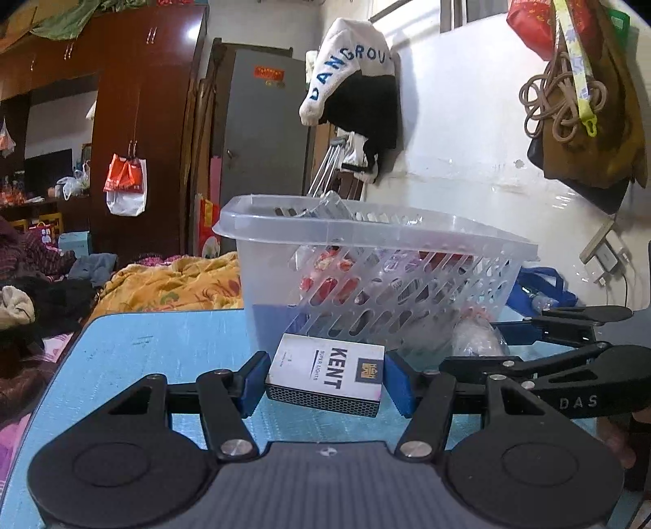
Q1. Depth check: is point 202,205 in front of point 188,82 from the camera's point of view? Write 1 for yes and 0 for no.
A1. 0

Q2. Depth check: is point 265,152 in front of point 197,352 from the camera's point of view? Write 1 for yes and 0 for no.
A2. 0

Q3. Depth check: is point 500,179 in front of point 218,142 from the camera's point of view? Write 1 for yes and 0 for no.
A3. 1

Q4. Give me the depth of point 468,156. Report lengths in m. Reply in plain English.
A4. Roughly 0.91 meters.

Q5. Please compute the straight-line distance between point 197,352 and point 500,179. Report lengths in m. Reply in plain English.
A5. Around 0.94 meters.

